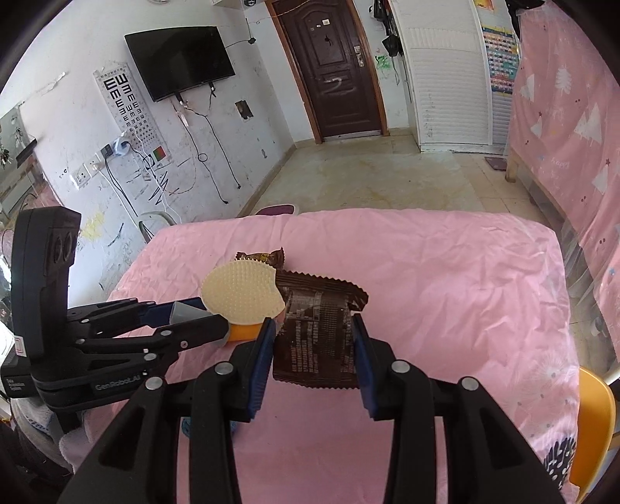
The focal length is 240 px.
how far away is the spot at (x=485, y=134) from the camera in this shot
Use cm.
153.9cm.
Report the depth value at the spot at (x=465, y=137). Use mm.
1649mm.
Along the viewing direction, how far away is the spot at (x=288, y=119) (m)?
2.486m.
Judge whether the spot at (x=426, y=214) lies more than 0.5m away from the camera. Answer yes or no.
No.
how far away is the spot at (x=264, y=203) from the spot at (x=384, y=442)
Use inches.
78.3in.
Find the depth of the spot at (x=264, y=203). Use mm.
1942mm.
